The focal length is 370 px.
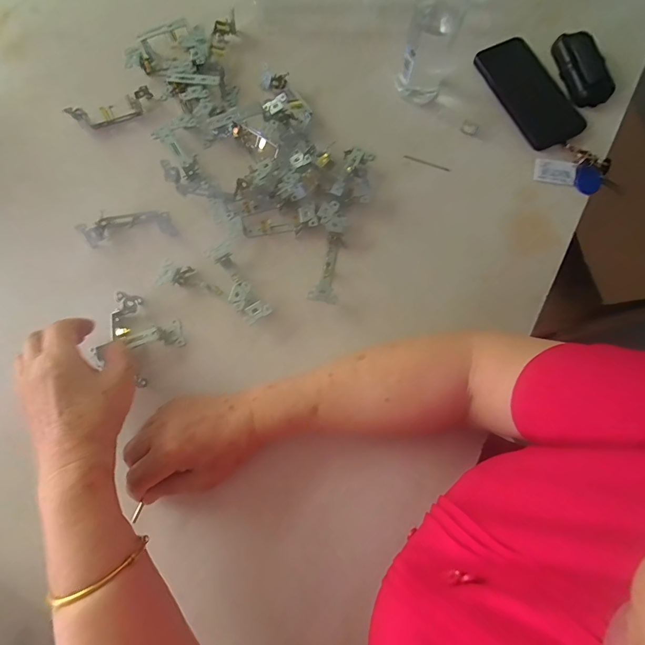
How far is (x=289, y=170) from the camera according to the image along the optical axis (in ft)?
1.487

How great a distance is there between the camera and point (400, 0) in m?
0.483

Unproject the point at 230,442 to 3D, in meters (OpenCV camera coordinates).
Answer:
(-0.085, 0.111, 0.338)

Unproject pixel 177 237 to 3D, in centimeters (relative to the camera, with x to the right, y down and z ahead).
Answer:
(-17.7, -10.4, 44.7)

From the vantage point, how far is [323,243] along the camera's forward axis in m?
0.447

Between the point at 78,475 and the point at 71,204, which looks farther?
the point at 71,204

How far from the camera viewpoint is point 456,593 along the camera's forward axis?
0.750 feet

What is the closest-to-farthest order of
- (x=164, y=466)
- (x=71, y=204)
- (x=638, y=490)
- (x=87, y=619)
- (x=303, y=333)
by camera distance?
(x=638, y=490)
(x=87, y=619)
(x=164, y=466)
(x=303, y=333)
(x=71, y=204)

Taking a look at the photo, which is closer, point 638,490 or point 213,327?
point 638,490

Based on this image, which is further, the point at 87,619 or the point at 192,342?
the point at 192,342

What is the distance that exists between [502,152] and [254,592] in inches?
22.74

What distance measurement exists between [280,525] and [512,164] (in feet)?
1.658

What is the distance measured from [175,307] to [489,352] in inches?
13.42

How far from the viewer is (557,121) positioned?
50.9cm

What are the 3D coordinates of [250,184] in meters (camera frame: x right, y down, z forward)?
(-0.087, -0.167, 0.442)

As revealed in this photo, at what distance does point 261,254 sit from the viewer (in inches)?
17.30

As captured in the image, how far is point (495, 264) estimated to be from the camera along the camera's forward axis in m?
0.442

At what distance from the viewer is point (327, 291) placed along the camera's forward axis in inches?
16.23

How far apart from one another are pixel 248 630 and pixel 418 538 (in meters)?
0.205

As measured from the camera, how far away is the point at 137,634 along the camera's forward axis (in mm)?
251

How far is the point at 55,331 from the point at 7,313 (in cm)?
15.9

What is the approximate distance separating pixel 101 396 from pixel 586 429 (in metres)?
0.368

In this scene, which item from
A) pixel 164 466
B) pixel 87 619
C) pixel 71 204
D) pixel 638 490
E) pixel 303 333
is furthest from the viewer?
pixel 71 204
